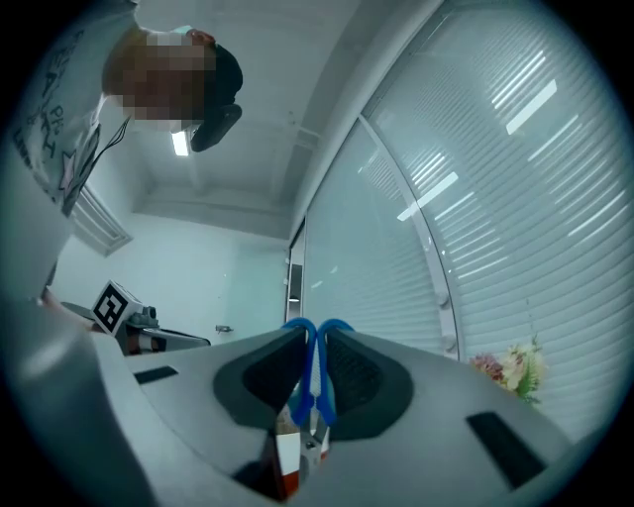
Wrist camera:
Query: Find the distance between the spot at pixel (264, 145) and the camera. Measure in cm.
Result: 192.5 cm.
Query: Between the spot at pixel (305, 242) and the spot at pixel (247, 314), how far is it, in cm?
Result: 130.3 cm.
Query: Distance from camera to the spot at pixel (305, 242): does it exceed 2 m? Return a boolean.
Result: False
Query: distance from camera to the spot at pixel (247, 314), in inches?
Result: 72.2 in.
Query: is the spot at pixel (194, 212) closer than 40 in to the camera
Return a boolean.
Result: False
